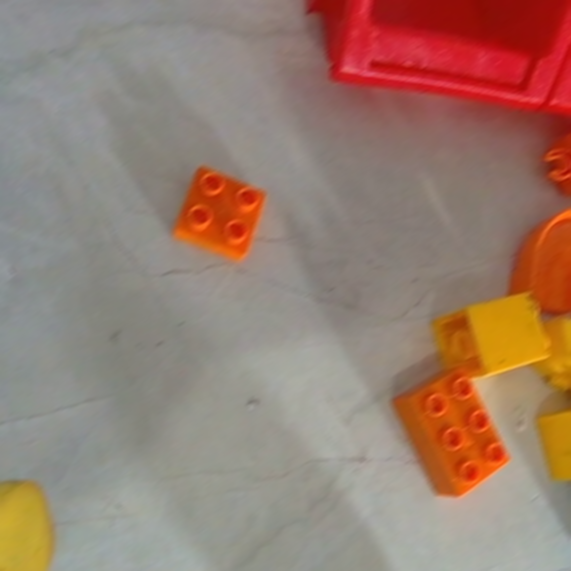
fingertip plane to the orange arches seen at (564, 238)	239 mm
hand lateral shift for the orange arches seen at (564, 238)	113 mm right
